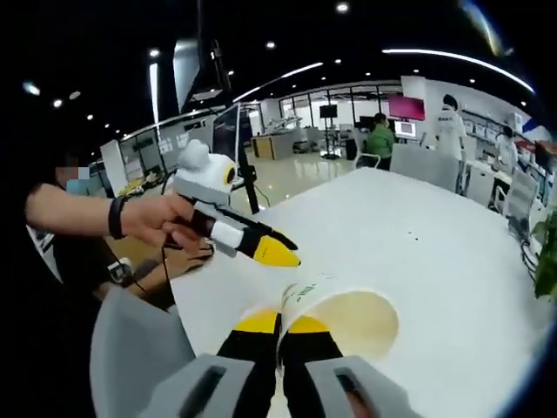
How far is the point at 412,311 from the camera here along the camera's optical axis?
0.255 m

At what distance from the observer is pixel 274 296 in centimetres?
35.6

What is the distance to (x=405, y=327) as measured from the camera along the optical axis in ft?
0.763

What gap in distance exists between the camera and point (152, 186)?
159.1 centimetres

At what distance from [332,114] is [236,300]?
4025 mm

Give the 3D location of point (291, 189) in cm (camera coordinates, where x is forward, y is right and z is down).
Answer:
(270.2, 18.6, -49.8)

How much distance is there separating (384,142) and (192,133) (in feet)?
17.686

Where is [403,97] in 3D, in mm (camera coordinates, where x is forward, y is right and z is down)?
(1648, 1725, -1740)

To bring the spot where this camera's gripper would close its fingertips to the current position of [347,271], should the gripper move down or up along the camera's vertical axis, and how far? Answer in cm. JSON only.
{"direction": "down", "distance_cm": 5.5}

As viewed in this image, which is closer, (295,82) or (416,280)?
(416,280)

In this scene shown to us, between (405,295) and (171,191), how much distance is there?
454 mm

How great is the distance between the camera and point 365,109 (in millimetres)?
3657

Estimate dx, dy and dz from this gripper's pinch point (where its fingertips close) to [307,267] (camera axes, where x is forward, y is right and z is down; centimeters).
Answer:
(28.8, 5.4, 5.0)

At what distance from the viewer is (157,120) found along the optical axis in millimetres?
4016

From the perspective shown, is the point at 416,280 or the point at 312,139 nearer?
the point at 416,280

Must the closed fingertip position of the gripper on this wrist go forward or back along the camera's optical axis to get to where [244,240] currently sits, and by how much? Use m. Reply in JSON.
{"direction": "forward", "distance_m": 0.063}

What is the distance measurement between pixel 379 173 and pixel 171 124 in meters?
5.862

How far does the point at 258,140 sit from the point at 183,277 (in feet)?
16.332

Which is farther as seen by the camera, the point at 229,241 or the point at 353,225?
the point at 353,225

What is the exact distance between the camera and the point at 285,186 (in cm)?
282.1

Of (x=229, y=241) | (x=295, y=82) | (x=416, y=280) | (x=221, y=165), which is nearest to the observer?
(x=229, y=241)

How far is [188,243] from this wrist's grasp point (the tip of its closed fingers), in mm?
165

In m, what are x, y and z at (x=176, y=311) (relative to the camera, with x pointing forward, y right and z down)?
(0.351, -0.248, 0.213)

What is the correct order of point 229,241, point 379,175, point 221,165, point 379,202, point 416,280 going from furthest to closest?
1. point 379,175
2. point 379,202
3. point 416,280
4. point 221,165
5. point 229,241

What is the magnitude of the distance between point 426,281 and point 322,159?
14.163 feet

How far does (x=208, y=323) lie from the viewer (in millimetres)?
306

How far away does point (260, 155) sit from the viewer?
495.2cm
